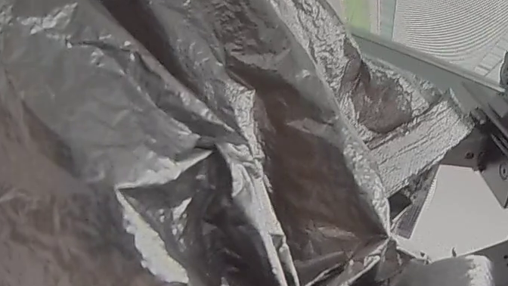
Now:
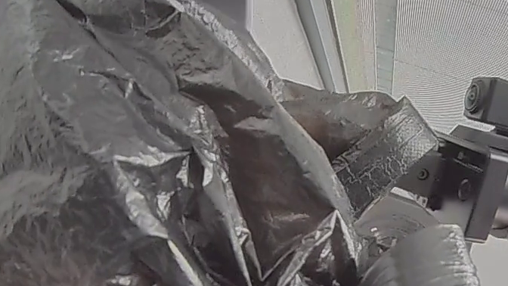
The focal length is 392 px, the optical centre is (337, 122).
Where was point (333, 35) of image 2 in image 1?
out of view
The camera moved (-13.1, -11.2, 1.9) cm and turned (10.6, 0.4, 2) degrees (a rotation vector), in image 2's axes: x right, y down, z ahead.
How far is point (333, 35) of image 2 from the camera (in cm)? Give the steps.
Same point in image 1: out of view, so can't triangulate
Depth by eye ≈ 117.2 cm
